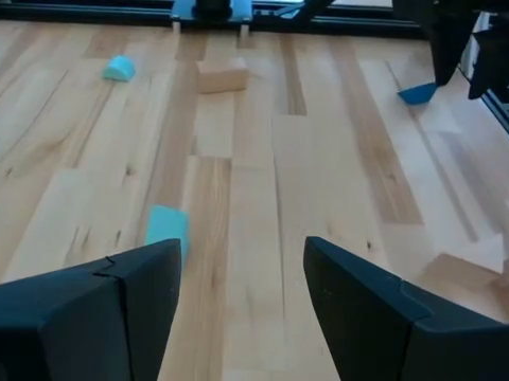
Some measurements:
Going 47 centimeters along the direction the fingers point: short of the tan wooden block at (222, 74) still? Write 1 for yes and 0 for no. 0
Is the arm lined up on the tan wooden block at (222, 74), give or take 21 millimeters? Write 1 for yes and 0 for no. 0
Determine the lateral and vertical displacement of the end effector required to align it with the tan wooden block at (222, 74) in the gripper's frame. 0.3 centimeters right / 5.0 centimeters up
